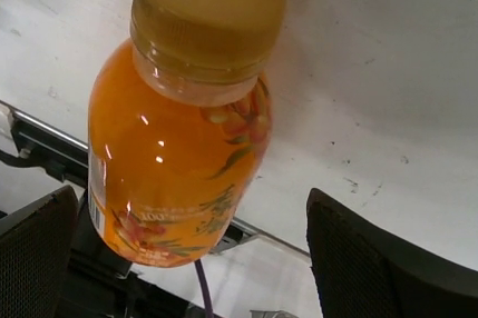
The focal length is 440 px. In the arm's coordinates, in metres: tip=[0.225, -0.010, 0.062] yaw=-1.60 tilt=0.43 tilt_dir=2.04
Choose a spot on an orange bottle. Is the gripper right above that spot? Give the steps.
Orange bottle: pixel (181, 152)
Where the gripper would land: (244, 76)
Error right in the image ≈ -0.002 m
Error up in the image ≈ 0.029 m (measured in the arm's xy plane; from this camera angle, the point appears below the landing spot)
Image right, in the arm's axes = (cos(yaw), sin(yaw)) = (cos(-1.60), sin(-1.60)) = (-0.029, -1.000)
Image up, in the arm's axes = (-sin(yaw), cos(yaw)) = (1.000, -0.029)
Move = error right × image right + error up × image up = -0.002 × (-0.029, -1.000) + 0.029 × (1.000, -0.029) = (0.029, 0.001) m
New position = tip + move = (0.225, -0.010) + (0.029, 0.001) = (0.254, -0.009) m
Distance to move = √(0.029² + 0.001²) = 0.029 m
Lined up (within 0.02 m)? 0.029 ≥ 0.02, so no
